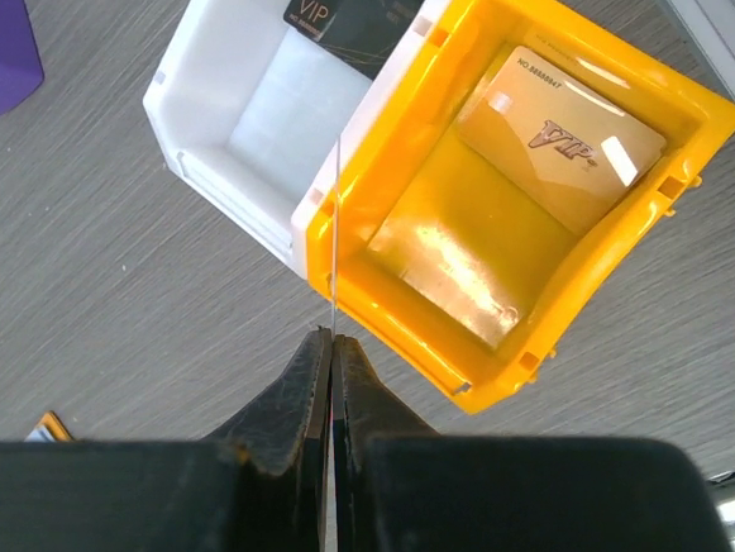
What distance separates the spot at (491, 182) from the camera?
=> 30.9 cm
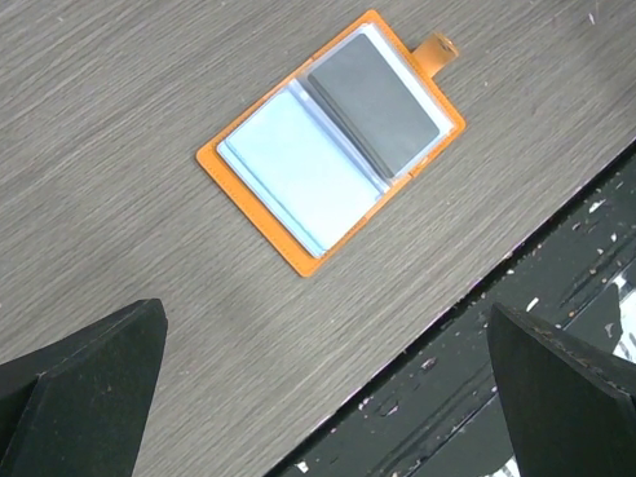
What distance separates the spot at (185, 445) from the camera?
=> 33.9 cm
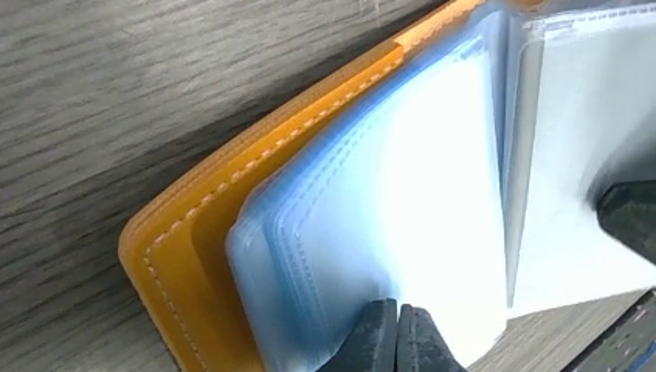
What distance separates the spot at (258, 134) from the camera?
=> 10.6 cm
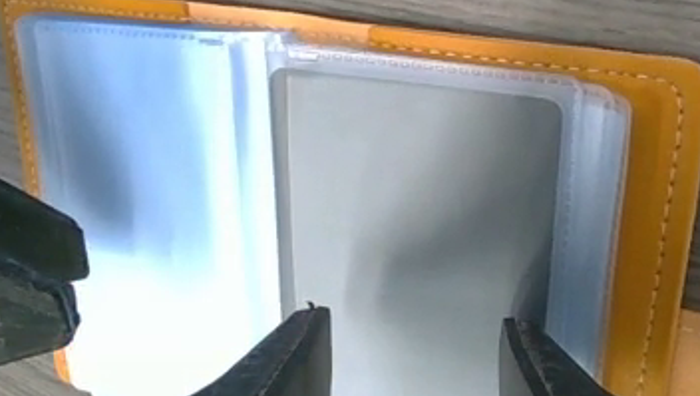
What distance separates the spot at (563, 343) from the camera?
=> 14.2 cm
